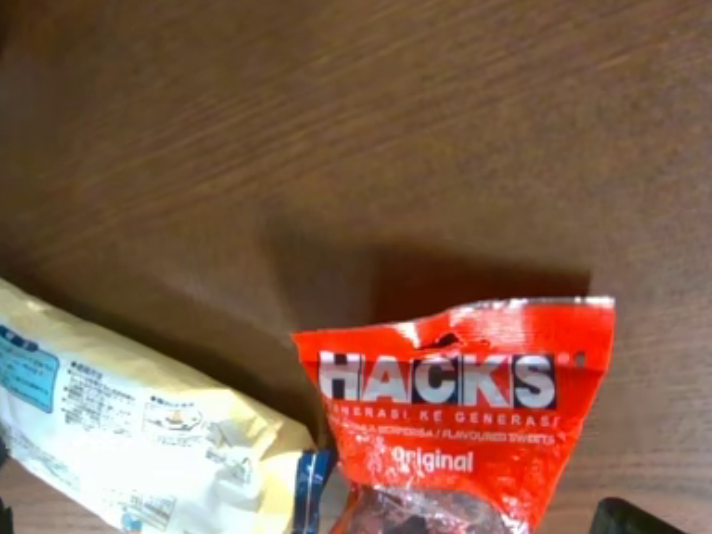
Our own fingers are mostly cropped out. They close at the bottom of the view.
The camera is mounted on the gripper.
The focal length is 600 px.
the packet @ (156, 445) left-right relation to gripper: left
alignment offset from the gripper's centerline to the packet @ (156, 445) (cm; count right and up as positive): [-7.1, -11.7]
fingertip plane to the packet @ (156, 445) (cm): 17.1
